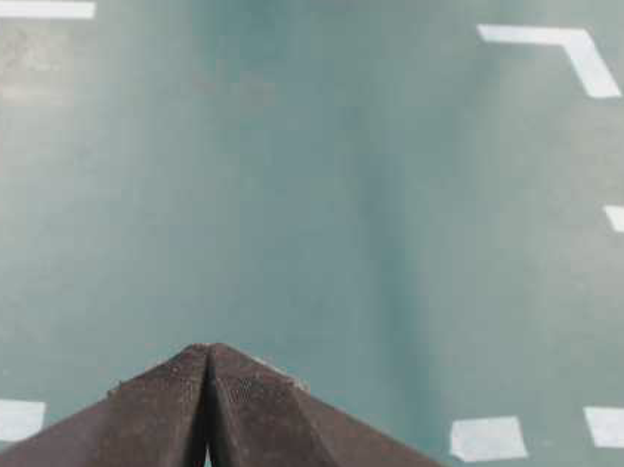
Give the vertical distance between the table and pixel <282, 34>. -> It's 0.0 inches up.
